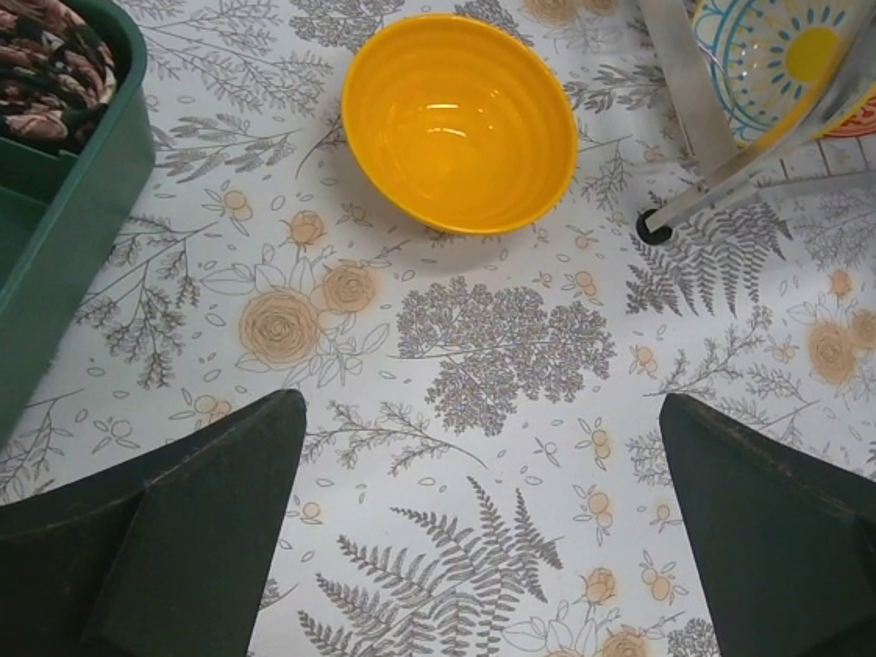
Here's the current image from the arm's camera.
Would you say the yellow bowl at (x=459, y=124) is less than 39 cm from the gripper's fingertips? Reply YES or NO. Answer: YES
How far to the side of the end effector does the green compartment tray at (x=67, y=202) lie? Answer: left: 14.9 cm
I want to know the distance between the gripper fingertips and the blue-patterned bowl at (x=772, y=13). Answer: 36.3 cm
How much farther forward along the tool axis is the green compartment tray at (x=67, y=202) than the fingertips? Answer: 9.1 cm
